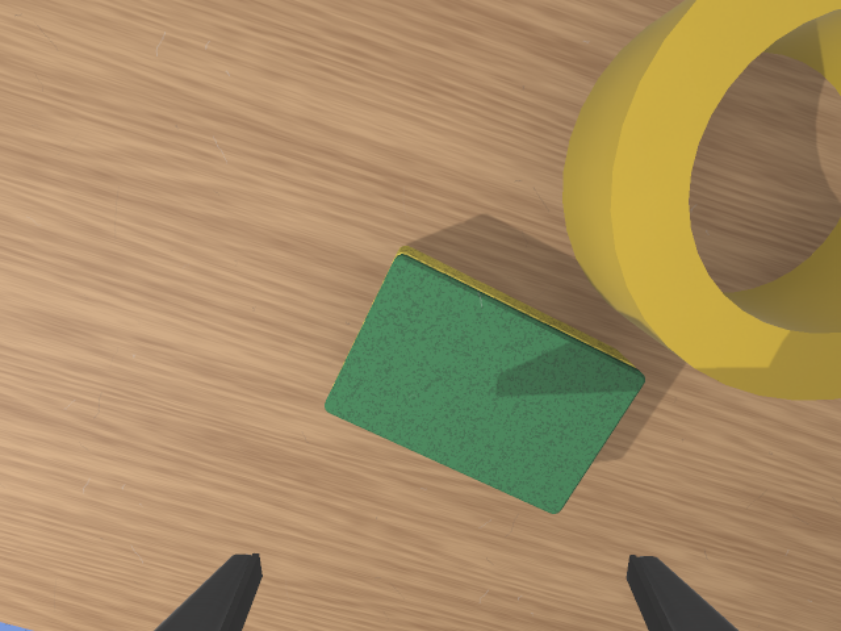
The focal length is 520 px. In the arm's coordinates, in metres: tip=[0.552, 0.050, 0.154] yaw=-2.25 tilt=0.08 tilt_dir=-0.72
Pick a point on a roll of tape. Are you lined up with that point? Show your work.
Roll of tape: pixel (649, 191)
Spot straight below the gripper: (438, 436)
Offset right in the image ≈ 0.051 m
Offset up in the image ≈ 0.076 m
Image right, in the arm's axes = (cos(yaw), sin(yaw)) = (cos(-2.25), sin(-2.25)) = (-0.628, -0.778)
Image up, in the arm's axes = (-sin(yaw), cos(yaw)) = (0.778, -0.628)
Move = offset right · image right + offset up · image up = 0.051 · (-0.628, -0.778) + 0.076 · (0.778, -0.628) = (0.027, -0.087) m
Goal = tip + move = (0.552, 0.050) + (0.027, -0.087) = (0.579, -0.037) m
Distance to move = √(0.027² + (-0.087)²) = 0.091 m
Lined up (within 0.02 m)? 0.091 ≥ 0.02, so no
